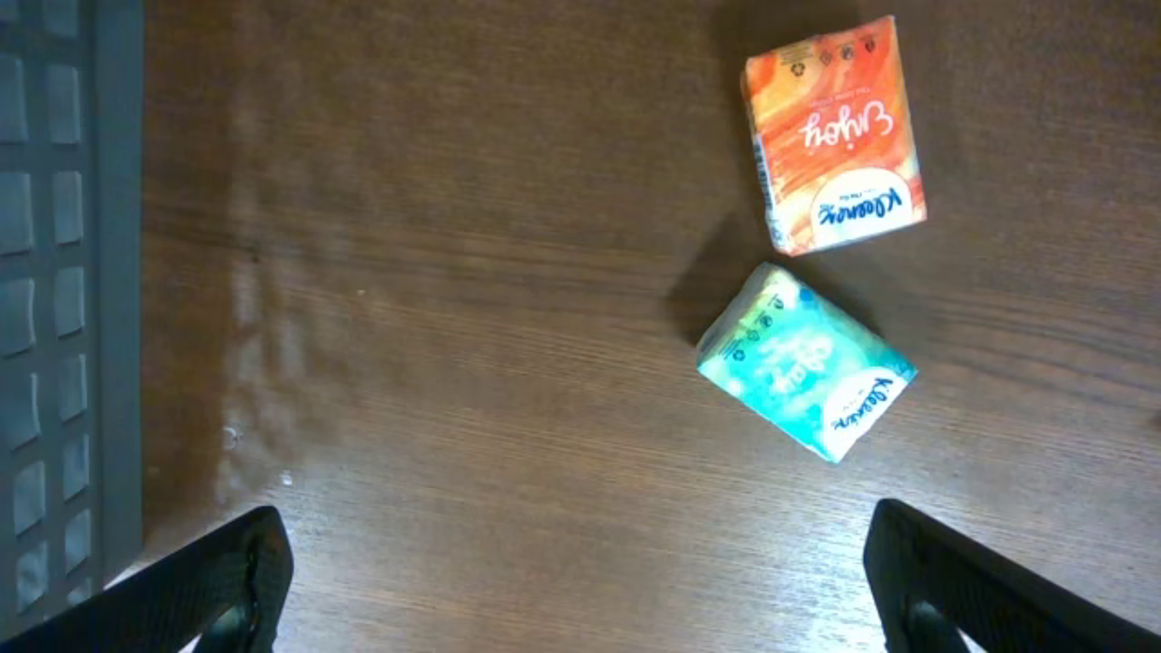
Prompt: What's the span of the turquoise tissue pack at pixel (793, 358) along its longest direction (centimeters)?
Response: 7.5

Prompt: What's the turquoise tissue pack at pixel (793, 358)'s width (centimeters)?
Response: 5.2

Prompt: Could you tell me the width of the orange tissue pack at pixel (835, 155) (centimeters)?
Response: 5.4

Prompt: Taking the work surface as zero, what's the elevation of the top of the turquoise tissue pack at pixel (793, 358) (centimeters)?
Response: 3.0

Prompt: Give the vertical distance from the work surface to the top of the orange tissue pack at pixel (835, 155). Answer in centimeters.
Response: 3.0

